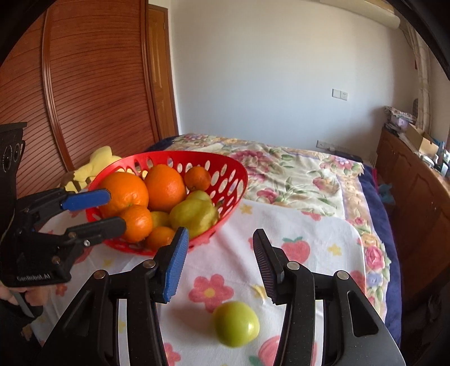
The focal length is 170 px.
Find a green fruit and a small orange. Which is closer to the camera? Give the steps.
Green fruit: pixel (235, 323), depth: about 12.4 cm
Small orange: pixel (197, 177), depth: about 28.1 cm
Depths: 12.4 < 28.1
Closer: green fruit
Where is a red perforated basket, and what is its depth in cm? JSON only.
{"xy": [225, 174], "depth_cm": 28.5}
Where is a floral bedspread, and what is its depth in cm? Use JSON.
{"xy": [295, 174], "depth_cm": 88.3}
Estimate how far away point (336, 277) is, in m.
0.061
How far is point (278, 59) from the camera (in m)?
1.321
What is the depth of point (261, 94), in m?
1.628
